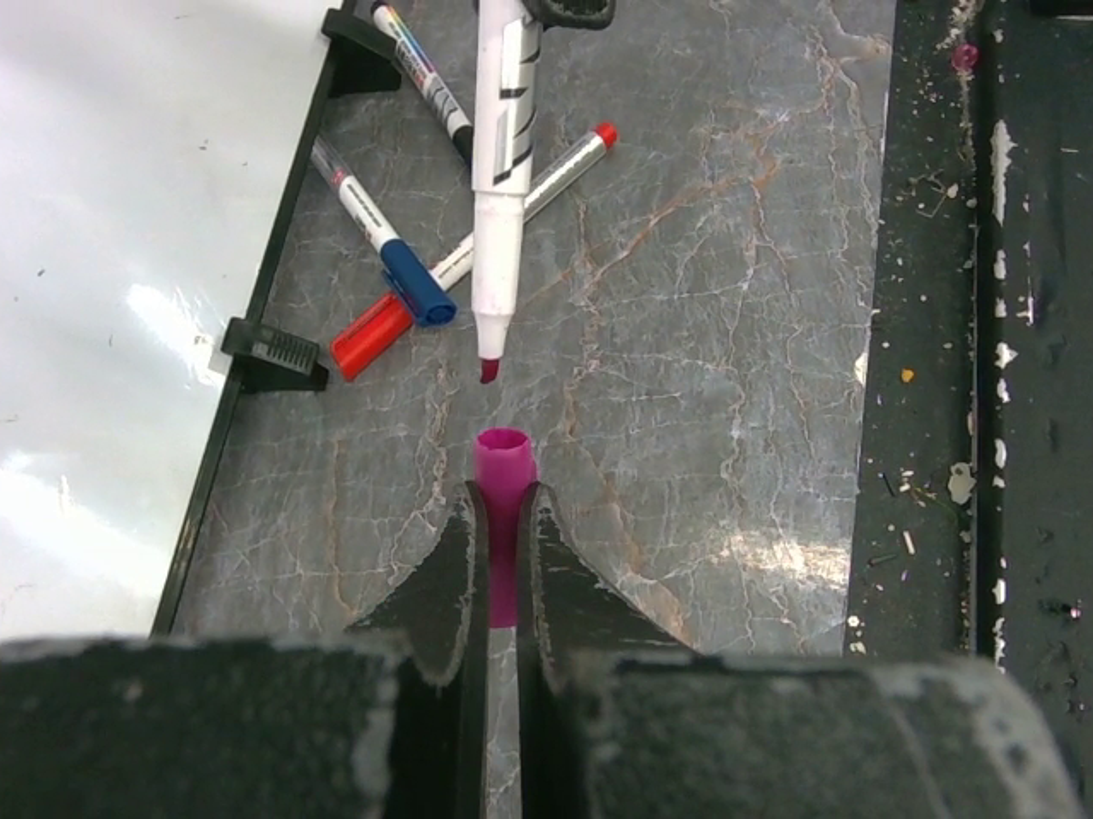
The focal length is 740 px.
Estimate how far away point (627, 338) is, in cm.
26.0
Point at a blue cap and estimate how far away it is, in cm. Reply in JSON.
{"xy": [414, 285], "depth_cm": 26.0}
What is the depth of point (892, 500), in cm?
23.7
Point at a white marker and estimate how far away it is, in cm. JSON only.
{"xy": [509, 33], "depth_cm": 11.5}
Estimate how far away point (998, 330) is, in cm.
23.3
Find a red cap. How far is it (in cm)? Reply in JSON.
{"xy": [383, 323], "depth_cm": 27.1}
